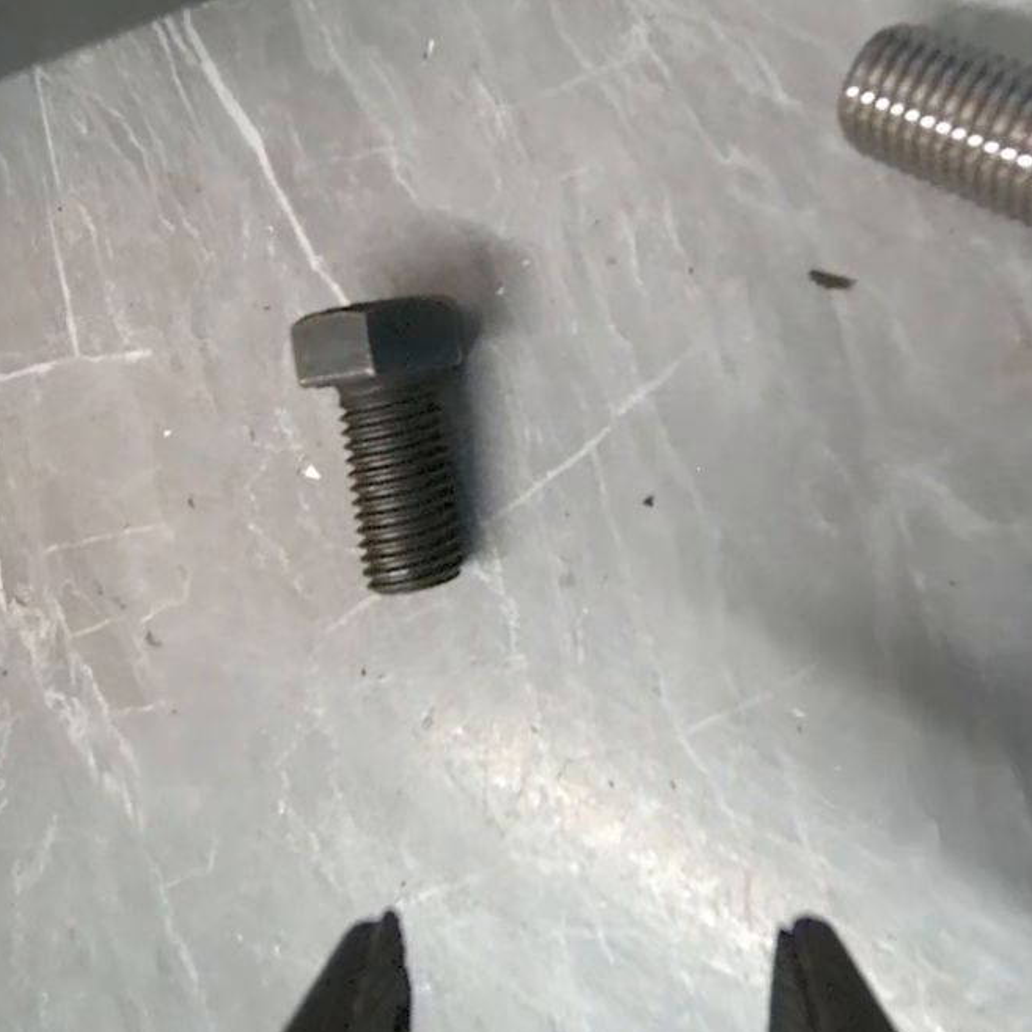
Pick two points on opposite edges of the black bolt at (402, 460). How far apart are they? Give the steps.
True span ≈ 4.0 cm
Endpoints: (382, 298), (419, 591)
Apparent span = sqrt((419 - 382)^2 + (591 - 298)^2) = 295 px
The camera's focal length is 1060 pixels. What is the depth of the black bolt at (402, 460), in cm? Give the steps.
Distance = focal length * true span / apparent span = 1060 * 4.0 / 295 = 14.4 cm
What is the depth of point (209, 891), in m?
0.188
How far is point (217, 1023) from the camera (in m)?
0.186
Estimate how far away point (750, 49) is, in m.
0.148
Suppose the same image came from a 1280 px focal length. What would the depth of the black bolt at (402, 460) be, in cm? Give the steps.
Distance = focal length * true span / apparent span = 1280 * 4.0 / 295 = 17.4 cm
